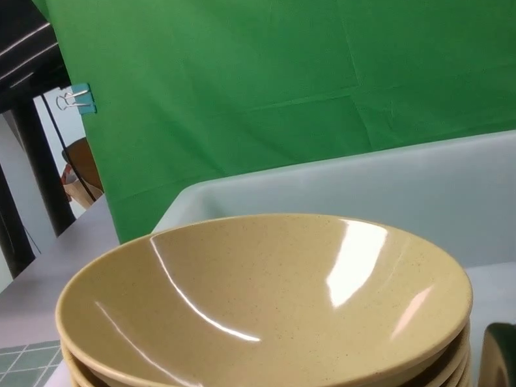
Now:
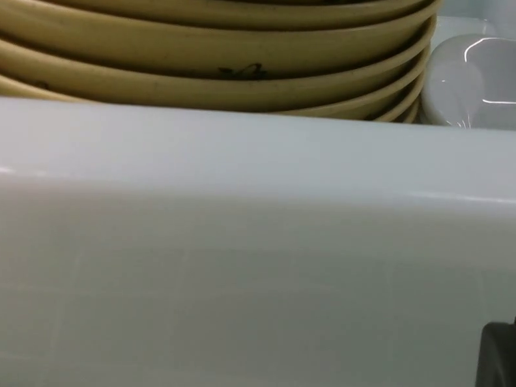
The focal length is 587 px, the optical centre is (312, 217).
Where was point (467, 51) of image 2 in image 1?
hidden
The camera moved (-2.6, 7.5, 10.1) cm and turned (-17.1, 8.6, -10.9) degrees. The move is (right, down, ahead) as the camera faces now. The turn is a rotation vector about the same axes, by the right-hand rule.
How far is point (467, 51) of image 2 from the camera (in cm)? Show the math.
In image 1: hidden, so can't triangulate
Estimated depth ≈ 30.6 cm
